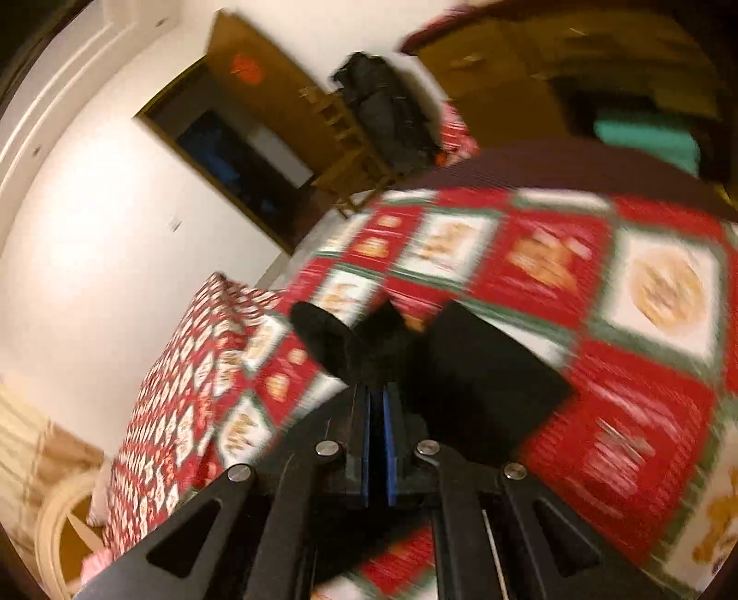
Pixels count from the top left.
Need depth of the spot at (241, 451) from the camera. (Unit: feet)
0.9 ft
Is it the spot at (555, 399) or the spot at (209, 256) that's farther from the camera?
the spot at (209, 256)
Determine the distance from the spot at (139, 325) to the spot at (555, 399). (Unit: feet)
8.3 ft
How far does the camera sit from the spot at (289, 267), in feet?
7.8 ft
